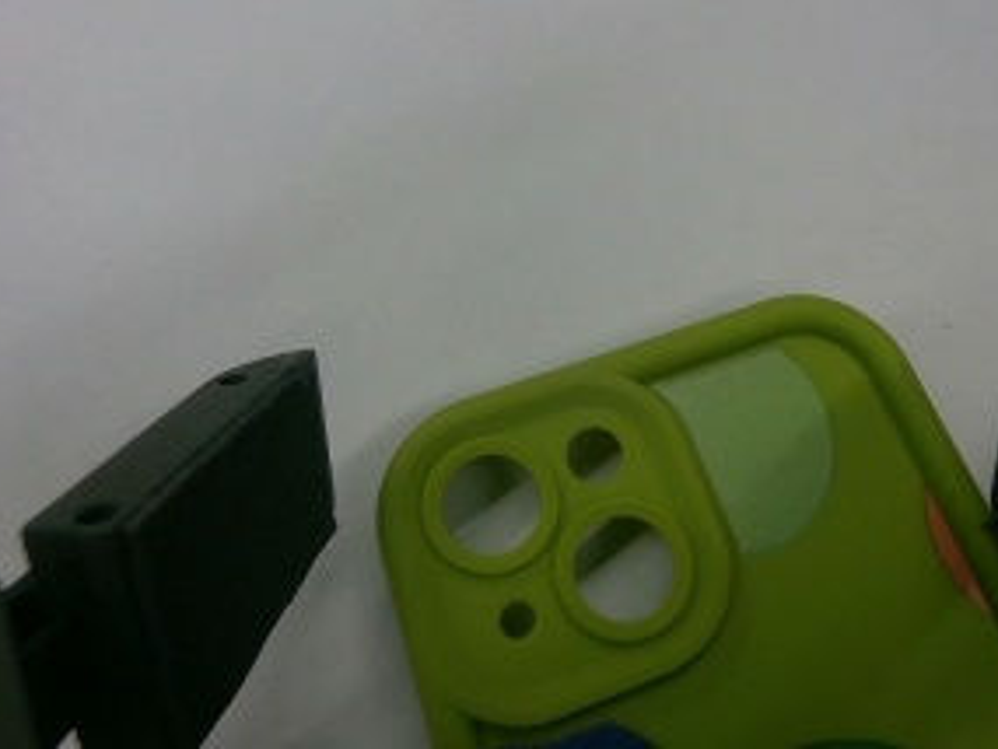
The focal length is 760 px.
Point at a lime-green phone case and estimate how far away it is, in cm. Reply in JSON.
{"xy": [698, 565], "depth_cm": 9.4}
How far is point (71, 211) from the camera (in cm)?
12.0
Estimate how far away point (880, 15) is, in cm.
14.9
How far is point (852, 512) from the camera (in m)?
0.099
